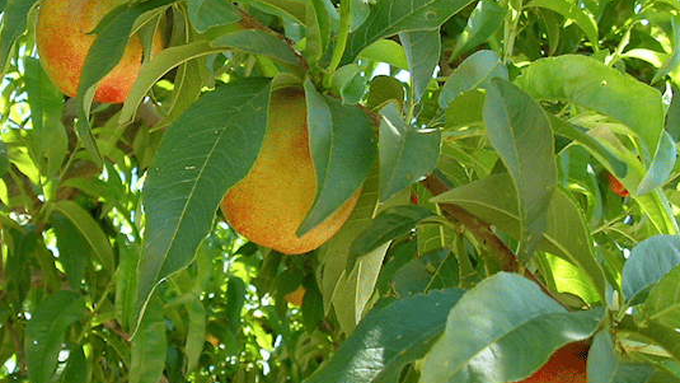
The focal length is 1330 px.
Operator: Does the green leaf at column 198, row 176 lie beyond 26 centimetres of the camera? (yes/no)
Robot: Yes.
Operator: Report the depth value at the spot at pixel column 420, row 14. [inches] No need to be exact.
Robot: 20 inches.
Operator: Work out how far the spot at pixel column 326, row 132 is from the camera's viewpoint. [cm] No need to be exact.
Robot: 50 centimetres.
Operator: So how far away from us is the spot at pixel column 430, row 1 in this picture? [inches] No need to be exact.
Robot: 20 inches.
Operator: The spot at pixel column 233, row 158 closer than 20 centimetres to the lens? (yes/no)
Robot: No.
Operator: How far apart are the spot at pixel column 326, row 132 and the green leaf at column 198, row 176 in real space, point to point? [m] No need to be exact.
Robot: 0.05 metres.
